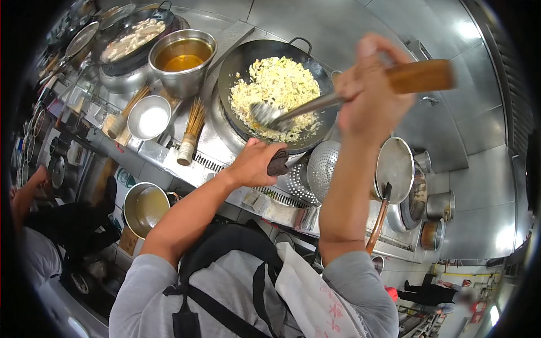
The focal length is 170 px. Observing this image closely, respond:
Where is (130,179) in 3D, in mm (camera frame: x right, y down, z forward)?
(-1219, 60, 1085)

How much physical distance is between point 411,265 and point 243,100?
327.9 cm

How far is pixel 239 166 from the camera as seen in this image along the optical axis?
1.275ft

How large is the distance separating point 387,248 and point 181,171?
3.678 ft

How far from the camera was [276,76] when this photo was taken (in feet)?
2.016

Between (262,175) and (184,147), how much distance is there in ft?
1.012

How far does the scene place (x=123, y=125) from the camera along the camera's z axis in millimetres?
448

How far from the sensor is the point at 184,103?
0.643 meters

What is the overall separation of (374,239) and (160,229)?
67.9 centimetres

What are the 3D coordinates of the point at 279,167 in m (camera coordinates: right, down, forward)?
(0.009, -0.013, 0.397)

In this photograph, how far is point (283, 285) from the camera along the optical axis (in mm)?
186

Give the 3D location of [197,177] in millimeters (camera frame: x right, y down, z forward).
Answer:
(-269, 17, 560)

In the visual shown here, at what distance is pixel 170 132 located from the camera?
0.602 m

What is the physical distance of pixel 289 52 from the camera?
1.946 ft

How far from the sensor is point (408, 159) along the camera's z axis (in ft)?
2.160

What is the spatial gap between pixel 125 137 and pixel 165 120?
0.636 ft

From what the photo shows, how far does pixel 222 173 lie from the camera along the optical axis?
38.5cm
